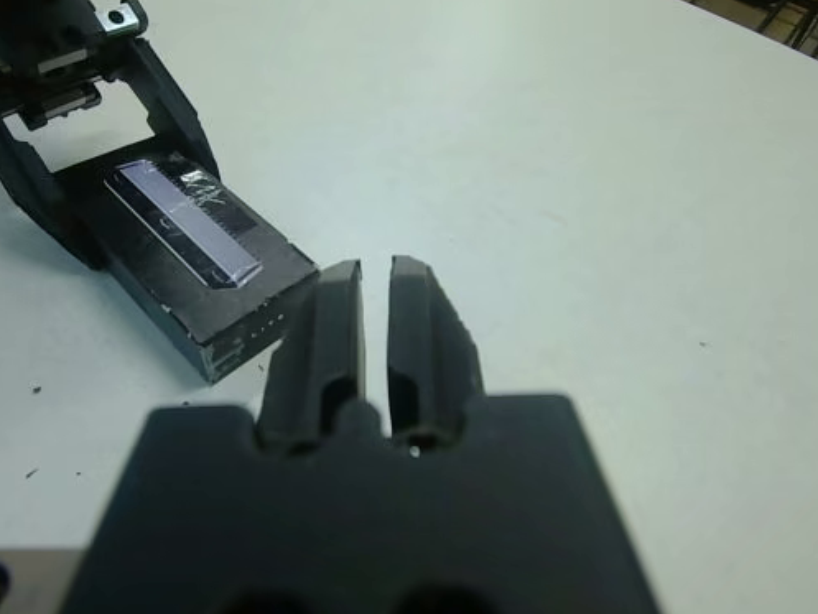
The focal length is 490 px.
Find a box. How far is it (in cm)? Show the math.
Position in the image: (213, 274)
Endpoints: (129, 291), (235, 195)
Apparent size = sqrt((235 - 129)^2 + (291 - 195)^2) = 143 px
Physical size: about 5.6 cm
Distance from the camera = focal length * physical size / apparent size = 490 * 5.6 / 143 = 19.2 cm
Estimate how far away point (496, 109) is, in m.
0.307
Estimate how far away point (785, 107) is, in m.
0.353
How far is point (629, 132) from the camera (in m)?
0.306
